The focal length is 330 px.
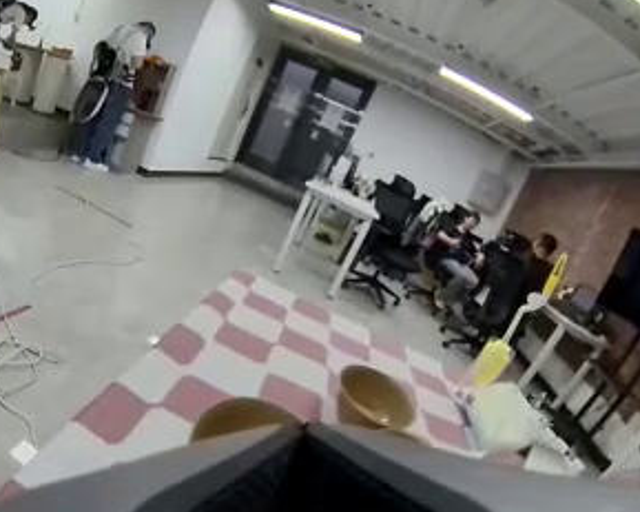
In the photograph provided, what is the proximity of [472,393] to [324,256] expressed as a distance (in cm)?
332.6

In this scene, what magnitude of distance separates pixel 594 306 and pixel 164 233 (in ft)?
11.93

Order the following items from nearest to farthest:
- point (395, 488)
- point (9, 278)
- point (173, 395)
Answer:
point (395, 488)
point (173, 395)
point (9, 278)

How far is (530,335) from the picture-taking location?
3454 millimetres

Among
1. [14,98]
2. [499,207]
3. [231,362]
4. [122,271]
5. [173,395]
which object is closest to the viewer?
[173,395]

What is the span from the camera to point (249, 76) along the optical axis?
4.60 m

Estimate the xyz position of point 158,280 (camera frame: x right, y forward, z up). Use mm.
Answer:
(-924, 1774, -137)

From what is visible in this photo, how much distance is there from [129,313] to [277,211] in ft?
11.35

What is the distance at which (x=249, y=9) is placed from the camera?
12.106 ft

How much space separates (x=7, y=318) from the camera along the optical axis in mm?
954

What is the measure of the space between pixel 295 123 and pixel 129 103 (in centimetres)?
259.0

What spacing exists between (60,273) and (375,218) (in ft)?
6.80

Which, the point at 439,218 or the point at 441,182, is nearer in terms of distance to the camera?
the point at 439,218

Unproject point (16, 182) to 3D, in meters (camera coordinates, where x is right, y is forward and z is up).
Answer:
(-2.233, 1.890, 0.569)

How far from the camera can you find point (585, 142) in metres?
3.62

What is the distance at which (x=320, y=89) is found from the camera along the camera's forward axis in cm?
481.9

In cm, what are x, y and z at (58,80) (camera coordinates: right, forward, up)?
(-300.9, 299.2, 209.9)

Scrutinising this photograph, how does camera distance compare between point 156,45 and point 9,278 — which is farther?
point 156,45

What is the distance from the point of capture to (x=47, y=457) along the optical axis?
18.2 cm

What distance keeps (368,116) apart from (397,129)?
47.3cm

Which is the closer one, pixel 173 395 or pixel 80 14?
pixel 173 395

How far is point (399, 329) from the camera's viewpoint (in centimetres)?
277.9

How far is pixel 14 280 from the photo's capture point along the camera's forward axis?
1.14 m
